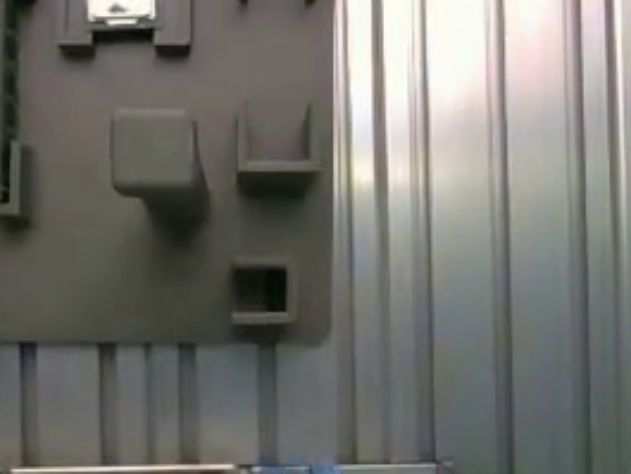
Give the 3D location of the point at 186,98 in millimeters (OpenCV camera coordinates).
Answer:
(-64, -68, 471)

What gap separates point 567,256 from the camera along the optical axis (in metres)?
0.485

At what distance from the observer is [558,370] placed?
47.9 cm

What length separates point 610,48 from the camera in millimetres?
498

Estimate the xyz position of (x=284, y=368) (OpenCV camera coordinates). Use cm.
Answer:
(-1.6, 6.6, 46.9)

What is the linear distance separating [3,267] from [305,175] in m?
0.156

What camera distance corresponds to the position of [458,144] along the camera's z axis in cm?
48.7

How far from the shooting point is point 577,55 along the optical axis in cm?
49.6

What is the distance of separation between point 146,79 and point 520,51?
0.190m

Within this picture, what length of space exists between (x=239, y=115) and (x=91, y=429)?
0.171 metres

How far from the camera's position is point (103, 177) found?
465mm

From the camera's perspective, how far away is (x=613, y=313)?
19.06 inches

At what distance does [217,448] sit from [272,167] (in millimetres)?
143

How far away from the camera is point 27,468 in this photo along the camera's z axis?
45.6 centimetres

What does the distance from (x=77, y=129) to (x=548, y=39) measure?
0.795ft

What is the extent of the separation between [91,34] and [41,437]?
0.655 feet

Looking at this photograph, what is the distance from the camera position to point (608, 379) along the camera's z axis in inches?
18.92

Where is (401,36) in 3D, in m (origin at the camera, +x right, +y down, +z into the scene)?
(0.043, -0.100, 0.491)
